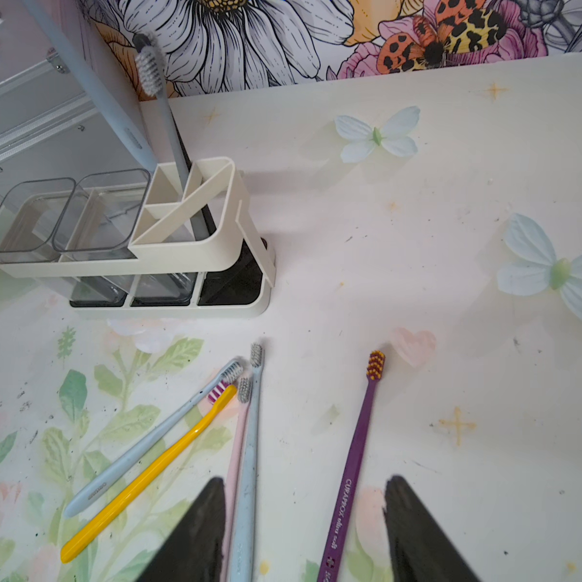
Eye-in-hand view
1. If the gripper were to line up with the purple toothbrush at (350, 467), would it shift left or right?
right
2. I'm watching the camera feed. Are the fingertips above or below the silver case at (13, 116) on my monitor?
below
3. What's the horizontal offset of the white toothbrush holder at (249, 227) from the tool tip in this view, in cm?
left: 4.8 cm
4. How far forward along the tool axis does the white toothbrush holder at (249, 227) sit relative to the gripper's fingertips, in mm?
206 mm
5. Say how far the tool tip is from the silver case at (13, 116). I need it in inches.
16.4 in
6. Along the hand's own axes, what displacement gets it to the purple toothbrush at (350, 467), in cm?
right: 3.4 cm; down: 12.8 cm; forward: 10.9 cm
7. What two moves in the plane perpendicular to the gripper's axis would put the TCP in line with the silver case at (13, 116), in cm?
left: 28.3 cm; up: 9.9 cm
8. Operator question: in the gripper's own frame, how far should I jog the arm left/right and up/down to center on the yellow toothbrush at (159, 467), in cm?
left: 12.5 cm; down: 15.3 cm
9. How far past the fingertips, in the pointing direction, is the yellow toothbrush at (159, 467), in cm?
12.7 cm
